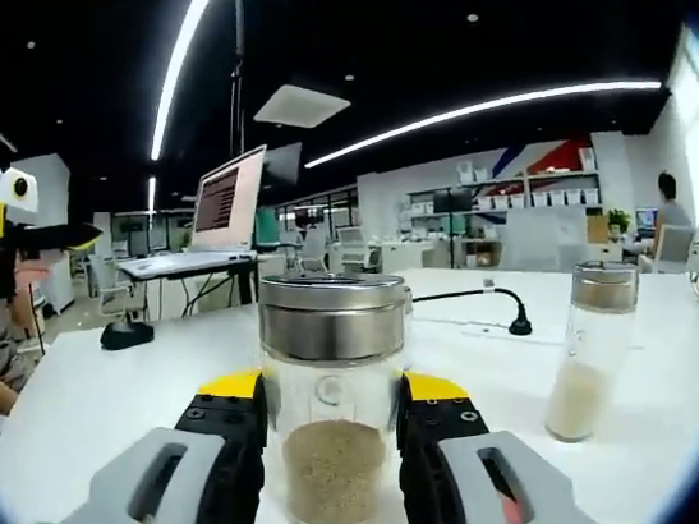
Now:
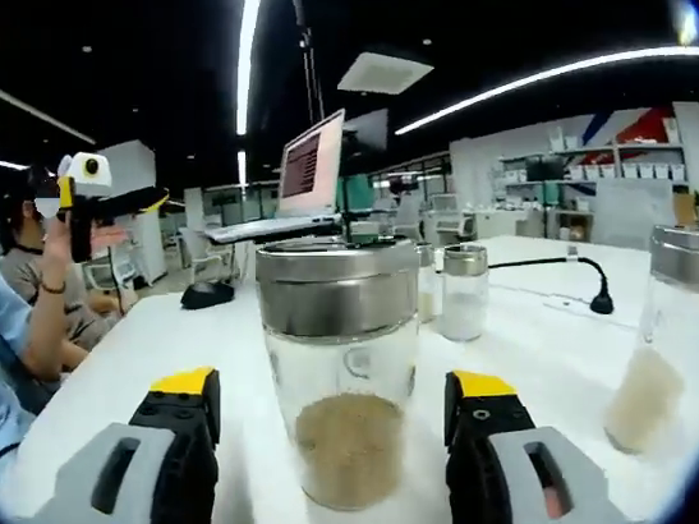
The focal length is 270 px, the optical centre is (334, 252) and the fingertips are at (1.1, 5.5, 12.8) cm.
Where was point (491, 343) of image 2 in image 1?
[418, 369]
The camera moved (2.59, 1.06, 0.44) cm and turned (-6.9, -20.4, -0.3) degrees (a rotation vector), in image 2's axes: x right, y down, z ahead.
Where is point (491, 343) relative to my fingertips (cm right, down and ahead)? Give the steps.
In image 1: (418, 369)
Lens distortion: too large to triangulate
Estimated depth ≈ 22.0 cm
Right of the camera ≈ 15.3 cm
Down from the camera ≈ 8.9 cm
Offset = (right, down, depth) - fingertips = (15.3, 8.9, 22.0) - (1.1, 5.5, 12.8) = (14.2, 3.4, 9.2) cm
Between the fingers? no
